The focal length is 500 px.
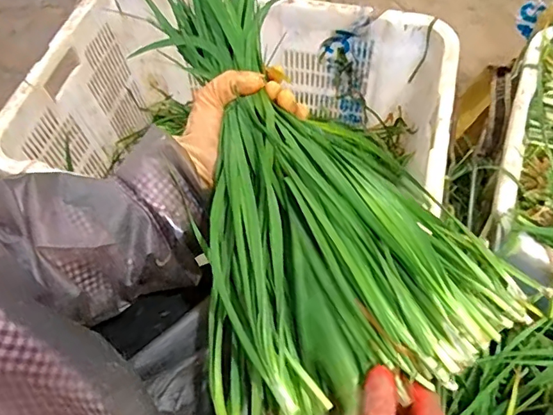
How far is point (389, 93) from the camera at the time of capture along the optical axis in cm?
102.2

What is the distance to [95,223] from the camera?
1.327 ft

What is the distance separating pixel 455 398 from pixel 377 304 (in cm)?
32.4

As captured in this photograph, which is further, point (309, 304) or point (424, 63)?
point (424, 63)

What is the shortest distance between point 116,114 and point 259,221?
2.503 feet

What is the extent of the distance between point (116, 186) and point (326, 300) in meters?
0.202

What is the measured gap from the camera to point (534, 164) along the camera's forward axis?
726mm

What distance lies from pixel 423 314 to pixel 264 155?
0.594ft

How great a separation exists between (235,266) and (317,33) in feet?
2.152

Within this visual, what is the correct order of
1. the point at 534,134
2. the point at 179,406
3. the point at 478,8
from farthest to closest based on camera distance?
the point at 478,8
the point at 534,134
the point at 179,406

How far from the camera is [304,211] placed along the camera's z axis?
0.403 m

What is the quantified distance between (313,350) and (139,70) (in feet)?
2.973

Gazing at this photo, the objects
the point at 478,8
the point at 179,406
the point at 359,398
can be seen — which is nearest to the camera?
the point at 359,398

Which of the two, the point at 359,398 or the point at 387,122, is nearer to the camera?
the point at 359,398

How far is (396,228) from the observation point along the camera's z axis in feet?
1.254

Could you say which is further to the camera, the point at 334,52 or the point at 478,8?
the point at 478,8

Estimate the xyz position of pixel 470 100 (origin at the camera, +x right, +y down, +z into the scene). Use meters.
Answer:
(0.425, -0.233, 1.088)

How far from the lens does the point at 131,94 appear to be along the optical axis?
109.6cm

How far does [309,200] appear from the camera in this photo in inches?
15.97

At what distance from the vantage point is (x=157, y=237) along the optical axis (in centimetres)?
43.2

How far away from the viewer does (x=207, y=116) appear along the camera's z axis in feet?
1.505

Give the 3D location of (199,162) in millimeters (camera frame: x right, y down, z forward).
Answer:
(-70, -40, 450)

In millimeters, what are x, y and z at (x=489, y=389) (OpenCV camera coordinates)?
(255, 218, 590)
